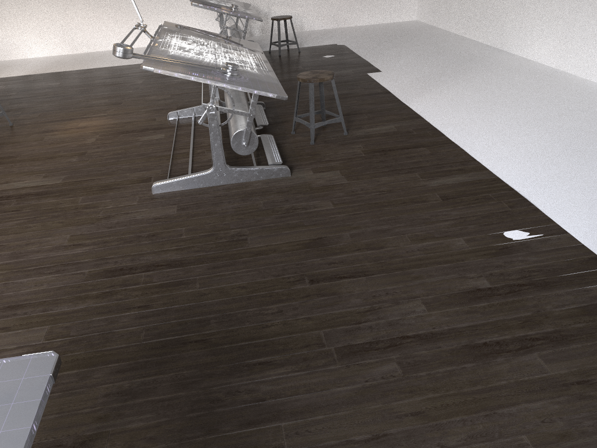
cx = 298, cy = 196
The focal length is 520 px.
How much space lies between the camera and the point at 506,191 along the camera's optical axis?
3.27m

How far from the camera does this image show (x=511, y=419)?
1772 millimetres

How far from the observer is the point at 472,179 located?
3.46 meters

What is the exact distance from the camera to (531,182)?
11.1ft

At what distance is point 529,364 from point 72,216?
279 cm

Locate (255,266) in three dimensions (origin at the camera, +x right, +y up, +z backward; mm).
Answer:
(-228, -366, -2708)

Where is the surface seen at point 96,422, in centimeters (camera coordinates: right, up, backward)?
(-74, -82, -188)

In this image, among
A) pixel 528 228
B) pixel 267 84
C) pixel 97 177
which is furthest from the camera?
pixel 97 177

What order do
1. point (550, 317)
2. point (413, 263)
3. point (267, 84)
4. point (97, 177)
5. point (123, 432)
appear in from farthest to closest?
1. point (97, 177)
2. point (267, 84)
3. point (413, 263)
4. point (550, 317)
5. point (123, 432)

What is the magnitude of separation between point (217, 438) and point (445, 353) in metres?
0.94

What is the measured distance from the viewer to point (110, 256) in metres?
2.90

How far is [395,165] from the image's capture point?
3761 mm

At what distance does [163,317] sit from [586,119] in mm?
3819

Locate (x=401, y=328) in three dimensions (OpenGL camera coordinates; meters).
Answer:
(0.44, -0.56, -2.22)

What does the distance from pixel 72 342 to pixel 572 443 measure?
199cm

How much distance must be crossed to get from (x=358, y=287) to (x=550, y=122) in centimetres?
281

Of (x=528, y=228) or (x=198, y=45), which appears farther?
(x=198, y=45)

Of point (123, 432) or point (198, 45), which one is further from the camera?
point (198, 45)

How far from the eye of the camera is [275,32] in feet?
30.9

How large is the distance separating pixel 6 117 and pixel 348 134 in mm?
3541

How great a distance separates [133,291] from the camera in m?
2.58

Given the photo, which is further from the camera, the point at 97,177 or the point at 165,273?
the point at 97,177

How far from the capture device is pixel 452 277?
2.51 metres
